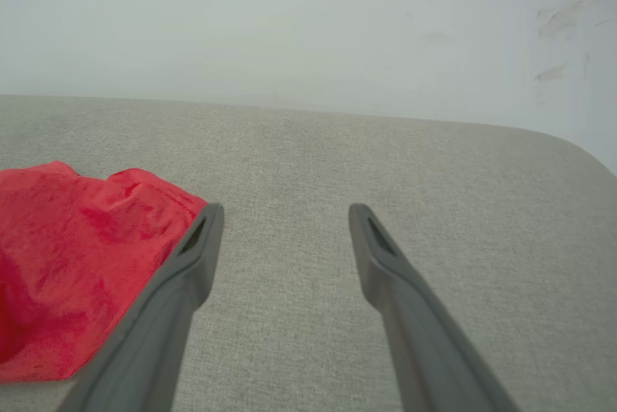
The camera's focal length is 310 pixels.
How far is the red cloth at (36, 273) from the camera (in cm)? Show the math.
Physical size ≈ 14.0 cm
Edge pixels: (30, 168), (44, 380)
Size in the image = sqrt((44 - 30)^2 + (380 - 168)^2) = 212 px
Depth = focal length * physical size / size in the image = 310 * 14.0 / 212 = 20.5 cm
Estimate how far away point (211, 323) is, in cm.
20.1
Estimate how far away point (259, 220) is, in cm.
26.4
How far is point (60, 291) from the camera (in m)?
0.193
